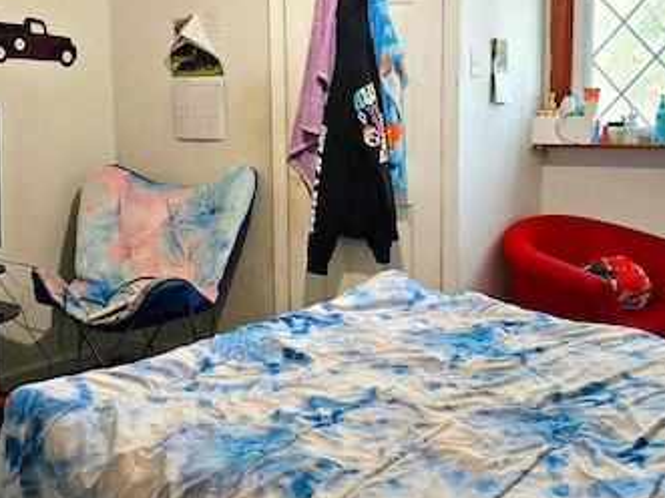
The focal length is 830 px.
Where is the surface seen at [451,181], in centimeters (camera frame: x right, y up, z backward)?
(50, 29, -351)

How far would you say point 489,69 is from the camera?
363 cm

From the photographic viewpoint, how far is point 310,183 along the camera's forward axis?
137 inches

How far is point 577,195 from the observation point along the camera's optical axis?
4059 mm

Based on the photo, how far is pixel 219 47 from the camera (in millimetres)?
3637

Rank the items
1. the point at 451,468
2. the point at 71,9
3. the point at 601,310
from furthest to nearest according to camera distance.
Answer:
the point at 71,9 > the point at 601,310 > the point at 451,468

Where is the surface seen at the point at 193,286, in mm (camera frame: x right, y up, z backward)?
(-539, -143, -3266)

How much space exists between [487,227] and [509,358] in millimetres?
1841

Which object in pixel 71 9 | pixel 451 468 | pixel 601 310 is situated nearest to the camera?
pixel 451 468

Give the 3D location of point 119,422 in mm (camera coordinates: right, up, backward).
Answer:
(-394, -320, -1565)

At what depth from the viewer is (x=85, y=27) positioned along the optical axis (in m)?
3.81

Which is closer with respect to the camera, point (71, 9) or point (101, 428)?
point (101, 428)

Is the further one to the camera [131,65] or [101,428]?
[131,65]

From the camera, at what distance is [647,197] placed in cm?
386

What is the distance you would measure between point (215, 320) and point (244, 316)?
6.5 inches

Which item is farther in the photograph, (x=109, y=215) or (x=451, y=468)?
(x=109, y=215)

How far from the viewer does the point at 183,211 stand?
142 inches

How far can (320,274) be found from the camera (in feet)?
11.3

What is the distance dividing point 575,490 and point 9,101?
3003mm

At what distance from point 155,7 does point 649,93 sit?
7.65 feet

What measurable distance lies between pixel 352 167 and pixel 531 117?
1.16 meters

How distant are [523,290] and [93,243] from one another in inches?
71.5

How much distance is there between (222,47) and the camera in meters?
3.63
